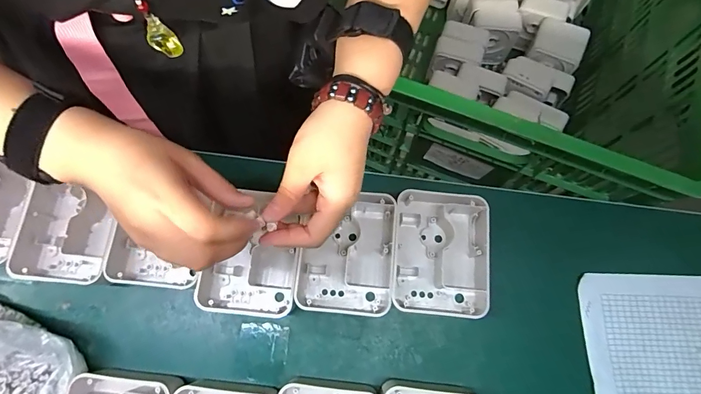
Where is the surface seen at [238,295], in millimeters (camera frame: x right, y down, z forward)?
(-122, 108, 419)

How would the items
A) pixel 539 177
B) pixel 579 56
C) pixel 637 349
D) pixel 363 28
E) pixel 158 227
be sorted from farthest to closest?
pixel 579 56
pixel 539 177
pixel 637 349
pixel 363 28
pixel 158 227

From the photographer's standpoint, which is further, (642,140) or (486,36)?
(486,36)

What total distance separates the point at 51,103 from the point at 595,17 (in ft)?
3.18

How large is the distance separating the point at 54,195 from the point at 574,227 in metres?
0.60

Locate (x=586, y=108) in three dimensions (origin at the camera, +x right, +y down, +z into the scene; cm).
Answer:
(44.2, -16.6, 72.0)

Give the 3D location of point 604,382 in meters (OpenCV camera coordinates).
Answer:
(0.261, 0.191, 0.395)

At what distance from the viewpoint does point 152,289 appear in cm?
42.3

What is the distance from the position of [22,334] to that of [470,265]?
0.45 m

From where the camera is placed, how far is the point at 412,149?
0.55 m

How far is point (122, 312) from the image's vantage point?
1.377 ft

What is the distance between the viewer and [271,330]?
41.2 centimetres

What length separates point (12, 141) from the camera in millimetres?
242

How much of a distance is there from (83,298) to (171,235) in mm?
277

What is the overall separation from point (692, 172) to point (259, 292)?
0.47 metres

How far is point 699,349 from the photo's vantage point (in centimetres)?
40.4

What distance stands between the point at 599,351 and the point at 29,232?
0.61 m

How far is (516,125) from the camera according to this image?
1.305 ft

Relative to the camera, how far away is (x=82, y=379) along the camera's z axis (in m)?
0.36

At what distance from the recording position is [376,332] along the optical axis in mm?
413

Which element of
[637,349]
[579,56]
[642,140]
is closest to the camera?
[637,349]

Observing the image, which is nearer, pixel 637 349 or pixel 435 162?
pixel 637 349

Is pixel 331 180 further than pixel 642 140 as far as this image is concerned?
No
